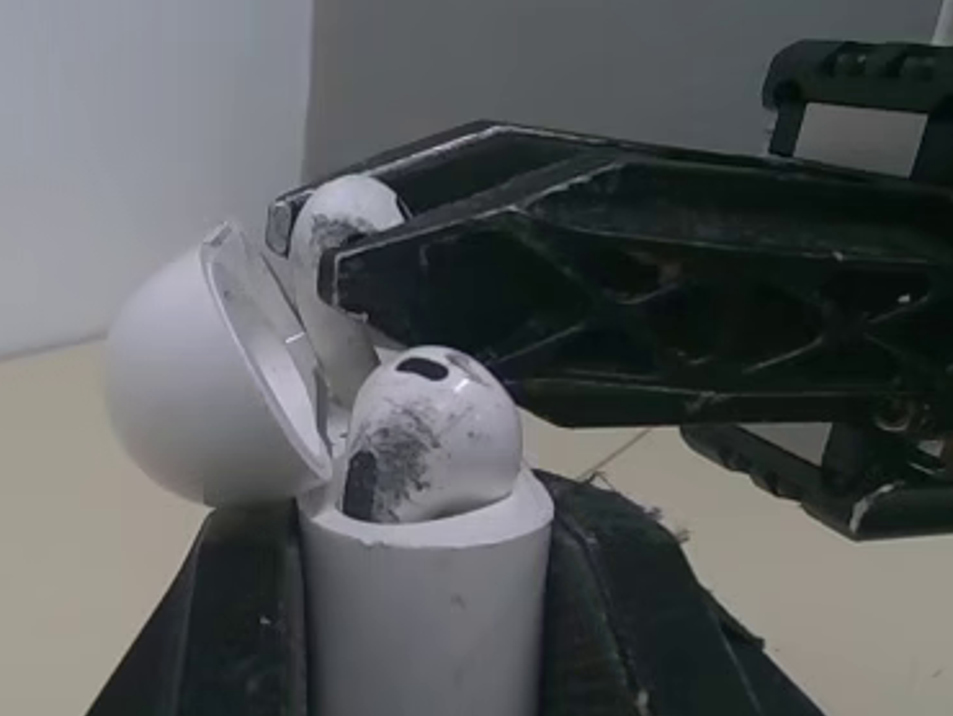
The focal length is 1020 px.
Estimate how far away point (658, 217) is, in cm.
9.3
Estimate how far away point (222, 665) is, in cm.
6.6
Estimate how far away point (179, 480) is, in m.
0.084
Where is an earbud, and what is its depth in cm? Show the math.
Position in the image: (434, 446)
Edges: (349, 435), (521, 435)
Apparent size = 521 - 349 = 172 px
Actual size ≈ 1.4 cm
Distance from the camera = focal length · actual size / apparent size = 1020 · 1.4 / 172 = 8.3 cm
